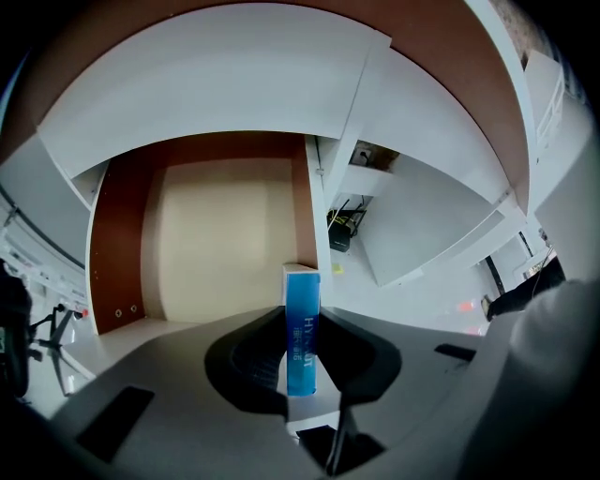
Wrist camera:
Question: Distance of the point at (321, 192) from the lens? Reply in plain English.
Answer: The point at (321, 192) lies at roughly 13 centimeters from the camera.

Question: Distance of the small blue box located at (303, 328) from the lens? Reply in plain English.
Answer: The picture puts the small blue box located at (303, 328) at a depth of 9 centimeters.

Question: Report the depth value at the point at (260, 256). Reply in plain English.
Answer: The range from the camera to the point at (260, 256) is 20 centimeters.

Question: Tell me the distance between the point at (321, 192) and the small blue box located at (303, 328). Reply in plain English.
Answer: In the real scene, the point at (321, 192) and the small blue box located at (303, 328) are separated by 11 centimeters, point to point.

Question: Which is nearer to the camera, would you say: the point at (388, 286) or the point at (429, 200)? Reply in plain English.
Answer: Between the point at (388, 286) and the point at (429, 200), the lens is nearest to the point at (429, 200).

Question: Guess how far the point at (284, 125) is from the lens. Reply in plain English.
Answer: The depth of the point at (284, 125) is 8 centimeters.

